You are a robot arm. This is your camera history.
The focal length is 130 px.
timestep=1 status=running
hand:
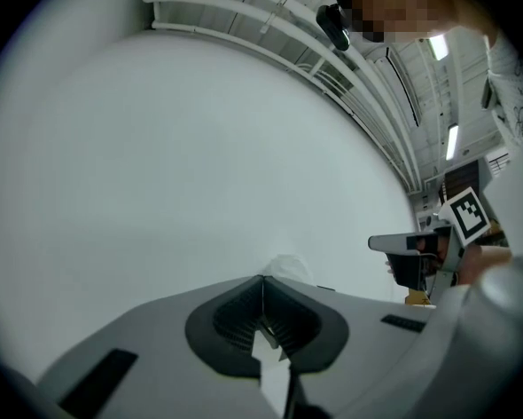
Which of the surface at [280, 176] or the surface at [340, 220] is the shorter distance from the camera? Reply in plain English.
Comparing the surface at [280, 176] with the surface at [340, 220], the nearer to the camera is the surface at [280, 176].
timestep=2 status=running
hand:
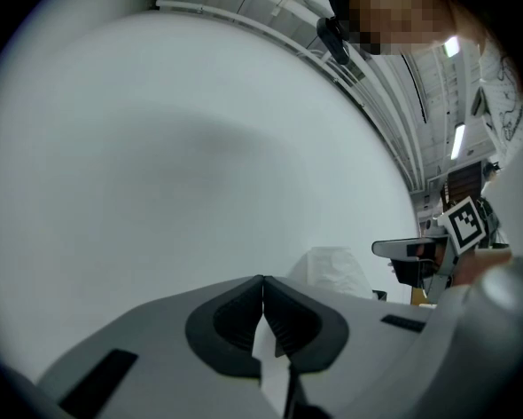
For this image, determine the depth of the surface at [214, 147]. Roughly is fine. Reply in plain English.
The surface at [214, 147] sits 17 cm from the camera.
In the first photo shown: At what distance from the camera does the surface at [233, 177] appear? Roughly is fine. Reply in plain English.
The image puts the surface at [233, 177] at a depth of 32 cm.
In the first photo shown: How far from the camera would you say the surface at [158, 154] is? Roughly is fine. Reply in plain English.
The image puts the surface at [158, 154] at a depth of 25 cm.
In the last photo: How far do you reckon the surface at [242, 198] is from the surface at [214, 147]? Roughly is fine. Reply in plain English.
Straight-line distance, the surface at [242, 198] to the surface at [214, 147]: 8 cm.
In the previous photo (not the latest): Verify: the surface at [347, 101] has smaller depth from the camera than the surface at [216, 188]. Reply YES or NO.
NO
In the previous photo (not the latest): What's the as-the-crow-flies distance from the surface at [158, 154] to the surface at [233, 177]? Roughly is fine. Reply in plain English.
The real-world distance between the surface at [158, 154] and the surface at [233, 177] is approximately 19 cm.
